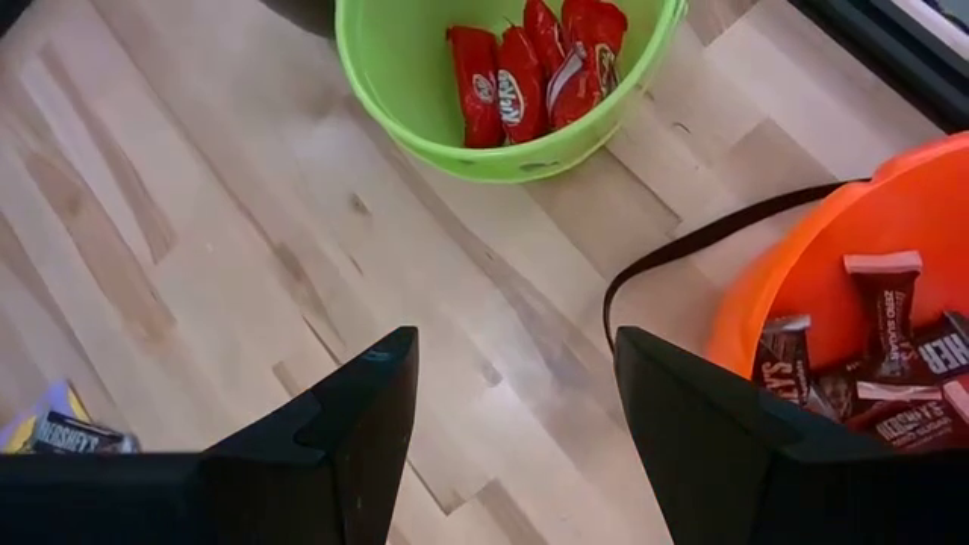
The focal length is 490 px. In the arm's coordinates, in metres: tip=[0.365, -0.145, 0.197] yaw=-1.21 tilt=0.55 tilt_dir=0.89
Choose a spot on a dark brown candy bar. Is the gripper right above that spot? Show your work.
Dark brown candy bar: at (782, 365)
Going straight down, the gripper lands at: (598, 336)
Offset right in the image ≈ 0.095 m
Offset up in the image ≈ -0.014 m
Image right, in the arm's axes = (cos(yaw), sin(yaw)) = (cos(-1.21), sin(-1.21)) = (0.353, -0.936)
Image up, in the arm's axes = (-sin(yaw), cos(yaw)) = (0.936, 0.353)
Move = offset right × image right + offset up × image up = 0.095 × (0.353, -0.936) + (-0.014) × (0.936, 0.353) = (0.020, -0.094) m
Goal = tip + move = (0.365, -0.145) + (0.020, -0.094) = (0.385, -0.239) m
Distance to move = √(0.020² + (-0.094)²) = 0.096 m
Lined up (within 0.02 m)? 0.096 ≥ 0.02, so no
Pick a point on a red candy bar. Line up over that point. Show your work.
Red candy bar: at (473, 43)
Going straight down, the gripper lands at: (598, 336)
Offset right in the image ≈ -0.068 m
Offset up in the image ≈ 0.179 m
Image right, in the arm's axes = (cos(yaw), sin(yaw)) = (cos(-1.21), sin(-1.21)) = (0.353, -0.936)
Image up, in the arm's axes = (-sin(yaw), cos(yaw)) = (0.936, 0.353)
Move = offset right × image right + offset up × image up = -0.068 × (0.353, -0.936) + 0.179 × (0.936, 0.353) = (0.144, 0.127) m
Goal = tip + move = (0.365, -0.145) + (0.144, 0.127) = (0.509, -0.018) m
Distance to move = √(0.144² + 0.127²) = 0.192 m
Lined up to begin with (within 0.02 m)? 0.192 ≥ 0.02, so no
